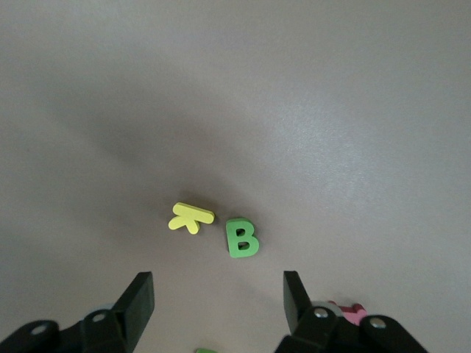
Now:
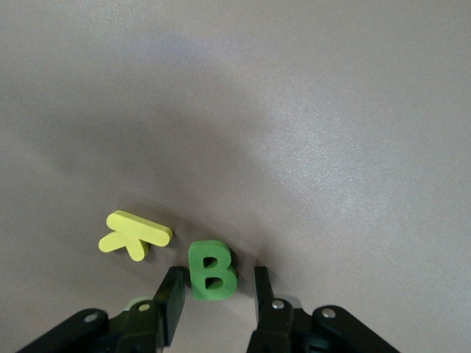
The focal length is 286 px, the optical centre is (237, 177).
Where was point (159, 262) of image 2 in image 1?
[206, 234]
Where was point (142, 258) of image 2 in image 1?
[196, 232]
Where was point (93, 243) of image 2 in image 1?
[163, 223]
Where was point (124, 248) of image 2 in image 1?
[185, 226]
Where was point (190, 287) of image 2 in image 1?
[228, 249]
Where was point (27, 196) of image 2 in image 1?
[120, 196]
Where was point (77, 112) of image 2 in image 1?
[149, 141]
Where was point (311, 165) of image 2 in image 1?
[302, 164]
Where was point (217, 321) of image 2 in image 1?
[247, 271]
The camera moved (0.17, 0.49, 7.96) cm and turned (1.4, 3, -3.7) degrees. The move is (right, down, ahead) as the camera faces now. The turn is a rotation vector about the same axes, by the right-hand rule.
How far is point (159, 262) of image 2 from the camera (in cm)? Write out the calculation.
In image 1: (206, 234)
Lens distortion: small
Corrected for the turn = (206, 234) rotated by (-1.4, -3, 3.7) degrees = (187, 239)
Shift in x = 187 - 159 = 28 px
Pixels from centre = 187 - 237 = -50 px
Depth = (focal length · move right - pixels from centre · move ahead) / shift = (286 · 0.17 - (-50) · 7.96) / 28 = (48.62 - (-398)) / 28 = 446.62 / 28 = 16.0 cm
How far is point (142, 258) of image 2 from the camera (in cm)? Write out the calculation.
In image 1: (196, 232)
Lens distortion: small
Corrected for the turn = (196, 232) rotated by (-1.4, -3, 3.7) degrees = (177, 237)
Shift in x = 177 - 142 = 35 px
Pixels from centre = 177 - 237 = -60 px
Depth = (focal length · move right - pixels from centre · move ahead) / shift = (286 · 0.17 - (-60) · 7.96) / 35 = (48.62 - (-477.6)) / 35 = 526.22 / 35 = 15.0 cm
